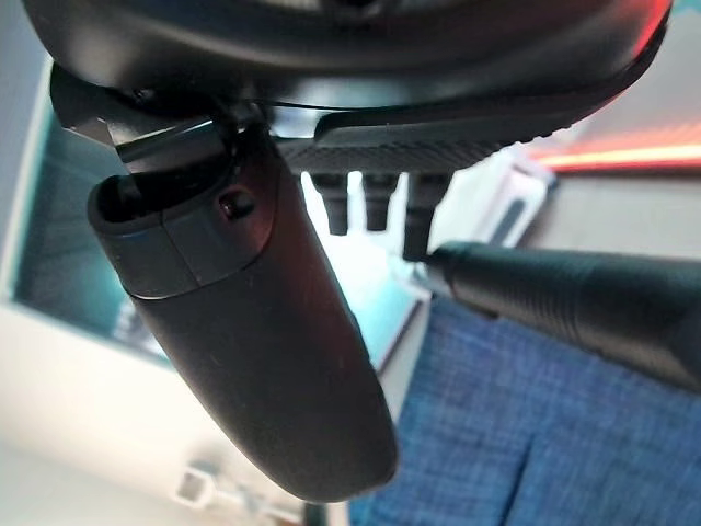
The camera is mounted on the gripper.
closer one? the spot at pixel (646, 369) / the spot at pixel (312, 235) Answer: spot at pixel (312, 235)
How far away from the viewer does the spot at pixel (260, 425) sit (cm)? A rough figure will do. Digits only. Answer: 7
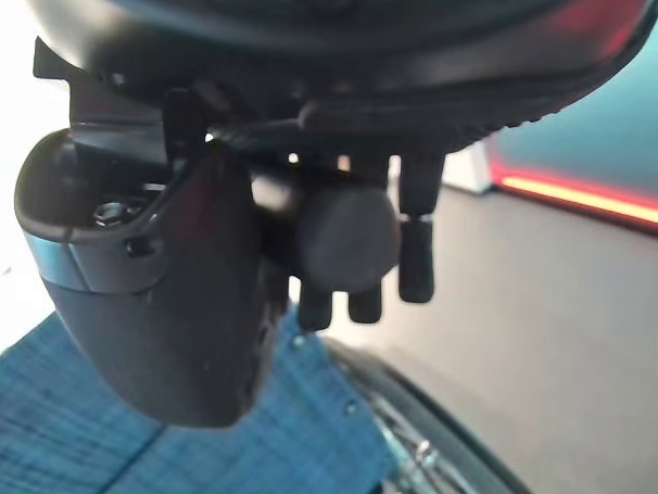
closer one? the spot at pixel (392, 179) / the spot at pixel (220, 89) Answer: spot at pixel (220, 89)
How far away from the viewer does the spot at pixel (576, 164) sit (cm)? A rough figure will do. Digits only. Answer: 84
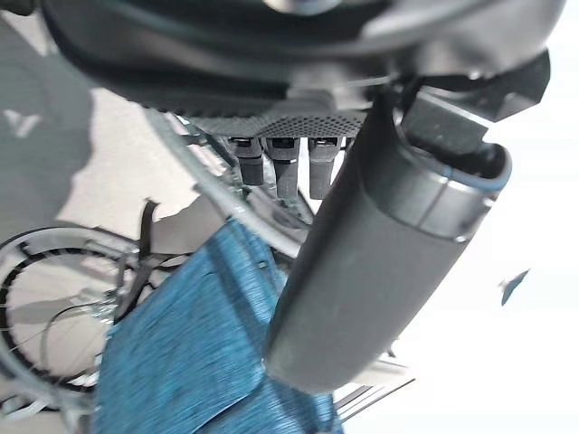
closer one? the spot at pixel (357, 271) / the spot at pixel (64, 174) Answer: spot at pixel (357, 271)
How far away from the viewer does the spot at pixel (391, 269) sit (cm)? A rough figure will do. Digits only. Answer: 6
